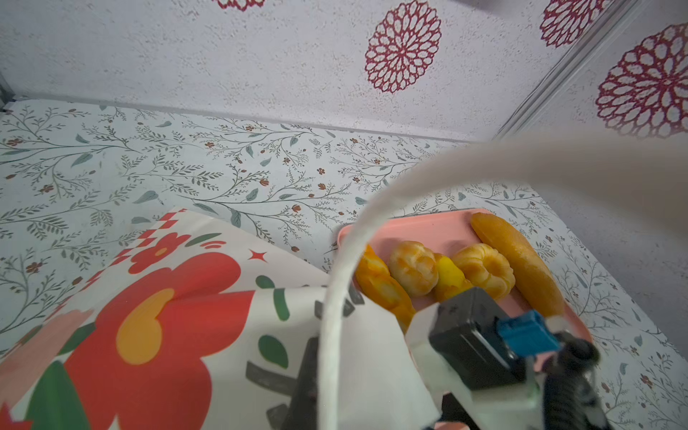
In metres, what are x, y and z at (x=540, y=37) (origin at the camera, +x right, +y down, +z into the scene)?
(0.508, -0.385, 0.565)

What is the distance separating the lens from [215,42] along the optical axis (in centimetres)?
44.4

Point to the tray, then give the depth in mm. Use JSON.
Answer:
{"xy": [439, 227], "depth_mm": 470}

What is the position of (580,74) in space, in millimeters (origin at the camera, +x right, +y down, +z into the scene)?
(650, -327, 609)

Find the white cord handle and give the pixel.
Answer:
(335, 297)

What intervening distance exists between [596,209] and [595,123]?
0.198 metres

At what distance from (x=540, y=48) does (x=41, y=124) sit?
3.373 feet

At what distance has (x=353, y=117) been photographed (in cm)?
62.3

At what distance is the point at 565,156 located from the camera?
50 millimetres

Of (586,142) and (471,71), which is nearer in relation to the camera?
(586,142)

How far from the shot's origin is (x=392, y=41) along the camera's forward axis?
511 millimetres

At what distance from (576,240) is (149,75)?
0.974 metres

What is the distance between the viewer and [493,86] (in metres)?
0.642

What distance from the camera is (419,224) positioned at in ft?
1.505

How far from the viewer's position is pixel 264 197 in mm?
409

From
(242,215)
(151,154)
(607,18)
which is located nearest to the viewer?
(242,215)

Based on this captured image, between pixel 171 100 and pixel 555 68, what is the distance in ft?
3.087

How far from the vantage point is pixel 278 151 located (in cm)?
48.7
